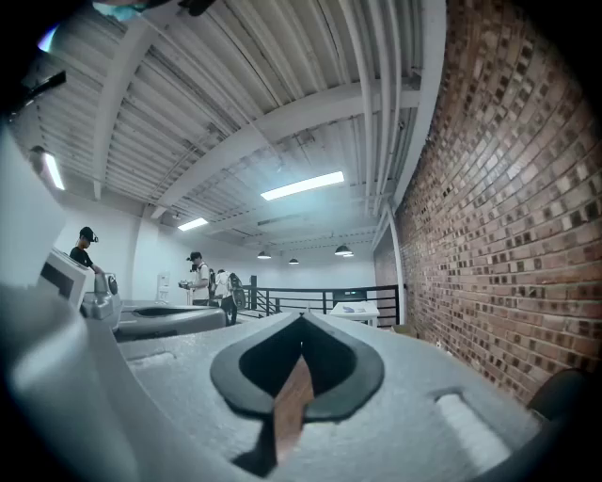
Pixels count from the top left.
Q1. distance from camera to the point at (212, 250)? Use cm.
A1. Close to 479.9 centimetres.

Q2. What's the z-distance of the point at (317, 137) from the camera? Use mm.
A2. About 1673 millimetres from the camera.

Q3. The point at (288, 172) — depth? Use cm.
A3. About 238.8 centimetres.

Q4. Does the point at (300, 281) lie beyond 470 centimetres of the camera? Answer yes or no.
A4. Yes.

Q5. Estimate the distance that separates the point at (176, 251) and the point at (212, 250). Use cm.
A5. Just about 134.7 centimetres.

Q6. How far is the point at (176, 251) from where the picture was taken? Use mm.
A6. That's 3559 millimetres.

